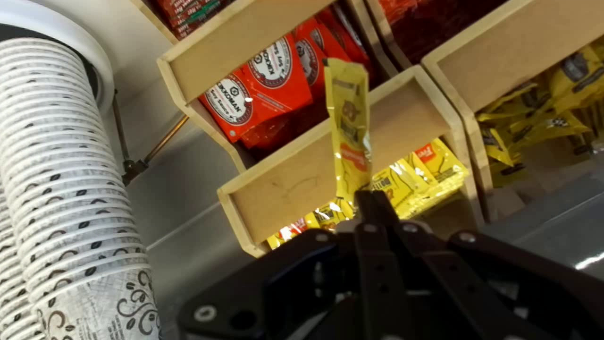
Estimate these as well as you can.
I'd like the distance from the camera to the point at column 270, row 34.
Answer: The photo places the point at column 270, row 34 at a depth of 26.1 cm.
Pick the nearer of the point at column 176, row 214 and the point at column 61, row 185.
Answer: The nearer to the camera, of the point at column 176, row 214 and the point at column 61, row 185, is the point at column 61, row 185.
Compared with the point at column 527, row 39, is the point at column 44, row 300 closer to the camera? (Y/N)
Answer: N
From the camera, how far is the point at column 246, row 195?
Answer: Looking through the camera, the point at column 246, row 195 is about 24.7 cm away.
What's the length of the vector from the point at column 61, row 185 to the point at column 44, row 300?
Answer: A straight line from the point at column 61, row 185 to the point at column 44, row 300 would be 8.8 cm long.
